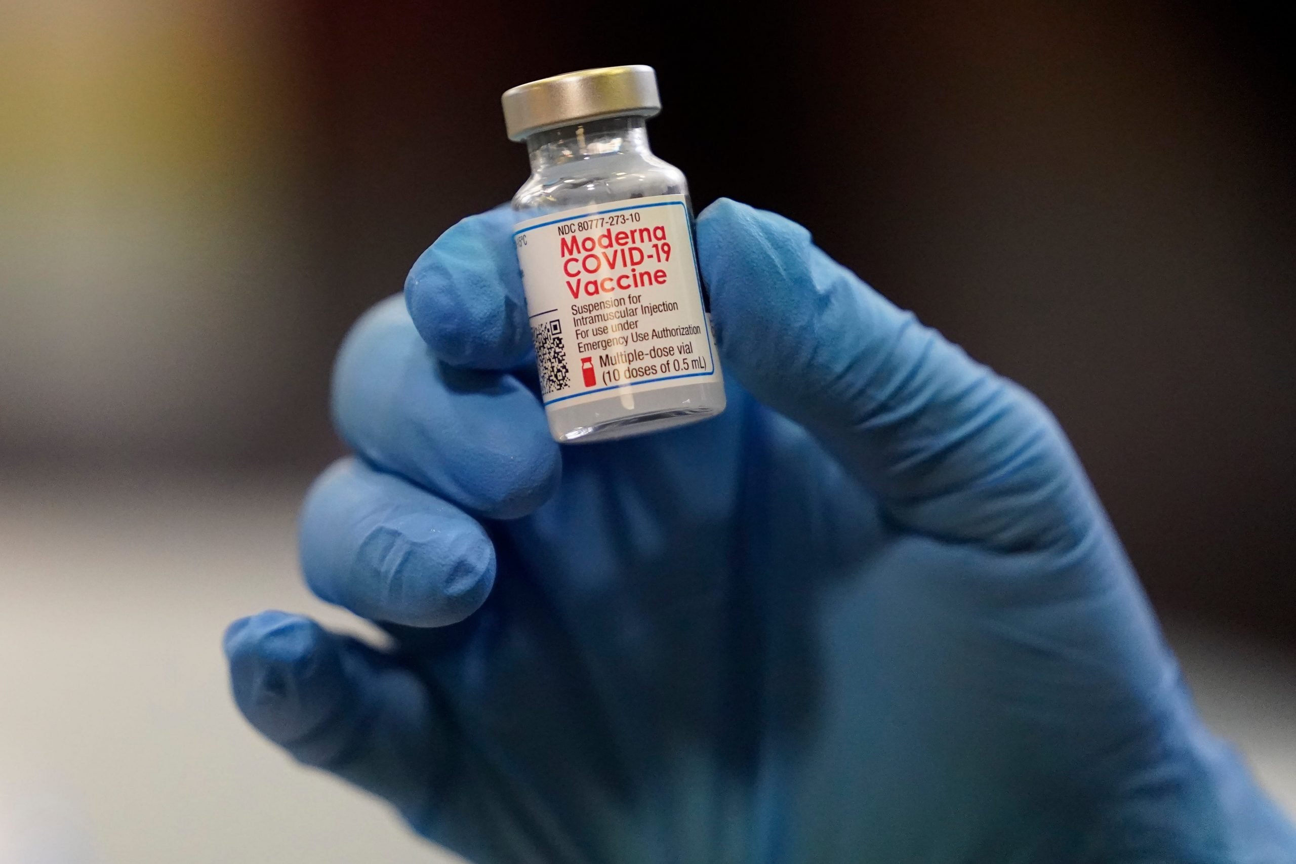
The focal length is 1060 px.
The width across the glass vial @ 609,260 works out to 2.2 cm.
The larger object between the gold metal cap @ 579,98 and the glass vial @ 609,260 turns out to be the glass vial.
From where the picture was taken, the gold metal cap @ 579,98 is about 13.8 cm away.
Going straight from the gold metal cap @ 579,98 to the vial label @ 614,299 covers 2.7 cm.
